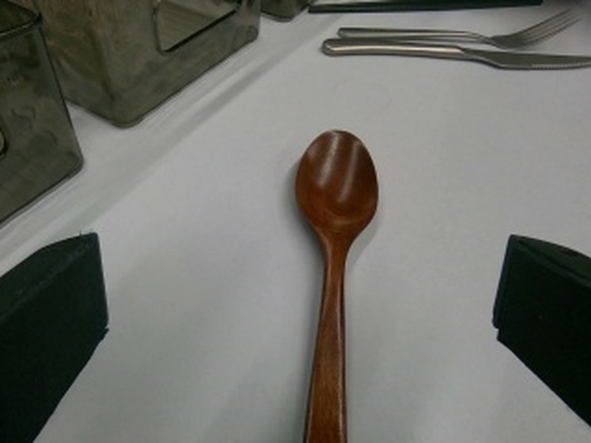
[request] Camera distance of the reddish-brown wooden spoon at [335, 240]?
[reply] 18.0 centimeters
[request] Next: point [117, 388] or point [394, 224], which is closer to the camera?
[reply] point [117, 388]
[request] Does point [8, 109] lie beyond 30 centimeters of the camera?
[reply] no
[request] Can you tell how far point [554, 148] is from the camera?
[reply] 26.4 centimeters
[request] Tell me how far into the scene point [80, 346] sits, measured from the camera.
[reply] 7.5 centimeters
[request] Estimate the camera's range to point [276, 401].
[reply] 14.6 centimeters
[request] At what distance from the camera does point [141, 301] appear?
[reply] 16.3 centimeters
